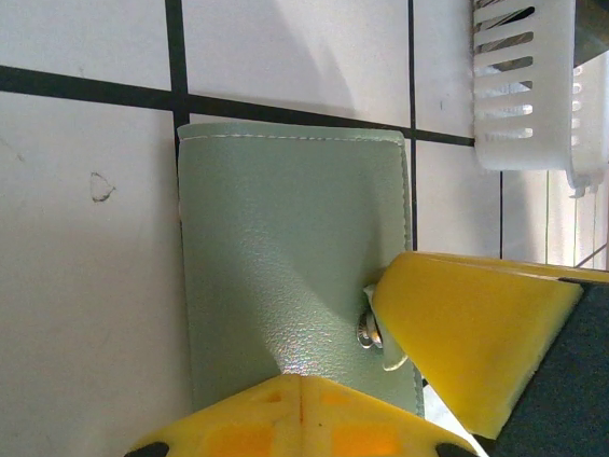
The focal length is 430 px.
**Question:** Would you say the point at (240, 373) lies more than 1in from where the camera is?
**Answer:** yes

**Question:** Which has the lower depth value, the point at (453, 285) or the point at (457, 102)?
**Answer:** the point at (453, 285)

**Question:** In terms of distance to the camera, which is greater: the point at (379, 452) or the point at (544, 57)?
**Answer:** the point at (544, 57)

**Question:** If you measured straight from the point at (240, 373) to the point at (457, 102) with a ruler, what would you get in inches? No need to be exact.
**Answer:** 6in

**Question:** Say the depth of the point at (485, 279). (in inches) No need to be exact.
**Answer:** 3in

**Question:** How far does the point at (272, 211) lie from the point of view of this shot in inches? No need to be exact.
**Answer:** 3in

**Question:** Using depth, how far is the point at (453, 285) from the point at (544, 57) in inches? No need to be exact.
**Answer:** 5in

